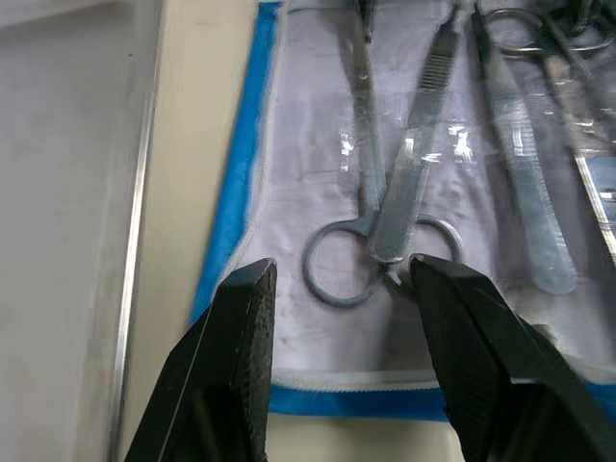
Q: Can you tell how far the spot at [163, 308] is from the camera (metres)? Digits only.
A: 0.123
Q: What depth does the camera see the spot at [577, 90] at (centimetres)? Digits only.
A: 12.1
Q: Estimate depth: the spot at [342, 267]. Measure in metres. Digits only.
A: 0.108
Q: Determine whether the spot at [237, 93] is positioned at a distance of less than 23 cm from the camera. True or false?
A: true
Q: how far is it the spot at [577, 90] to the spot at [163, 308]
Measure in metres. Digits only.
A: 0.152
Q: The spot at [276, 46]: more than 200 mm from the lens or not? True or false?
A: false
